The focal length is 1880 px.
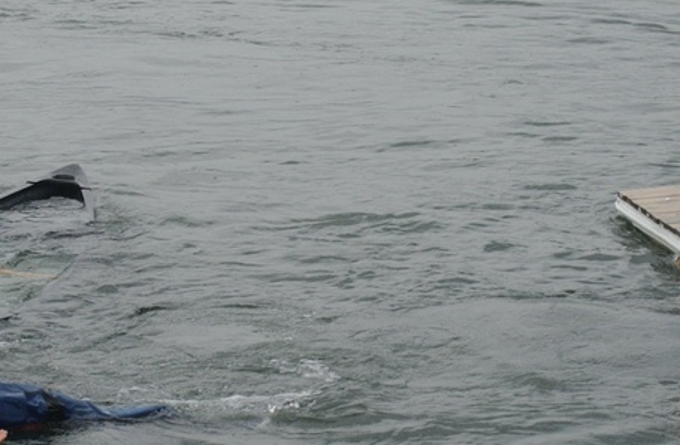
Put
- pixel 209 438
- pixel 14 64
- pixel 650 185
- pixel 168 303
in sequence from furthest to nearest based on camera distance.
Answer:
pixel 14 64
pixel 650 185
pixel 168 303
pixel 209 438

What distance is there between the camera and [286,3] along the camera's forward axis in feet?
81.0

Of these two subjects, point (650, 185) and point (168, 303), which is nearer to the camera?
point (168, 303)

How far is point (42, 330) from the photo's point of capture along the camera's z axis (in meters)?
14.2

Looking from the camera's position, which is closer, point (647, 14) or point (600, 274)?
point (600, 274)

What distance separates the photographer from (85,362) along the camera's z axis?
13651mm

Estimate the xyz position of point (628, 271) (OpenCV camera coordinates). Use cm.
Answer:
(232, 39, 1510)

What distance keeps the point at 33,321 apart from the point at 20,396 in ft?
6.78

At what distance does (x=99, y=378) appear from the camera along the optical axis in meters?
13.4

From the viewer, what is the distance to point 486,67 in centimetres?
2154

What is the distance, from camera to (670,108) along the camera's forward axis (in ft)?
64.8

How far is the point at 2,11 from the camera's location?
24.6 m

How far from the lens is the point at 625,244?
15.7 m

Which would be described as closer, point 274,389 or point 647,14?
point 274,389

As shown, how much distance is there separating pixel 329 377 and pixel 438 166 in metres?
5.10

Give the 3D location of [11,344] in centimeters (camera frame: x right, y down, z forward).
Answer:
(-242, 90, 1396)

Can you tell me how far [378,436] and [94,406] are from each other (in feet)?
6.18

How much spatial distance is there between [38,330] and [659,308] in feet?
15.4

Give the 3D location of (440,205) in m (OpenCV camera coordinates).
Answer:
(0.90, -0.15, 16.88)

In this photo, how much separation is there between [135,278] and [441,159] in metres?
4.10

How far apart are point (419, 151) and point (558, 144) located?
4.57 ft

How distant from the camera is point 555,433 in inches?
493

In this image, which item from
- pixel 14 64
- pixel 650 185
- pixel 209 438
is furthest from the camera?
pixel 14 64
